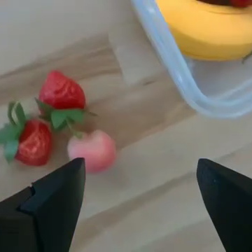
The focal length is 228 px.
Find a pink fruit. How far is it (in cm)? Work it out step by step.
Position in the image: (92, 150)
Endpoints: (67, 150), (115, 152)
Size in pixels = sqrt((115 - 67)^2 + (152 - 150)^2) = 48 px
Physical size ≈ 3.5 cm
Distance = focal length * physical size / size in pixels = 228 * 3.5 / 48 = 16.6 cm
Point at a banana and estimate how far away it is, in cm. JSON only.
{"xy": [214, 28], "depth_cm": 15.6}
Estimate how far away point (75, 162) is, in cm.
9.9
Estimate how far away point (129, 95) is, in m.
0.18
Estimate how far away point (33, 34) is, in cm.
16.2
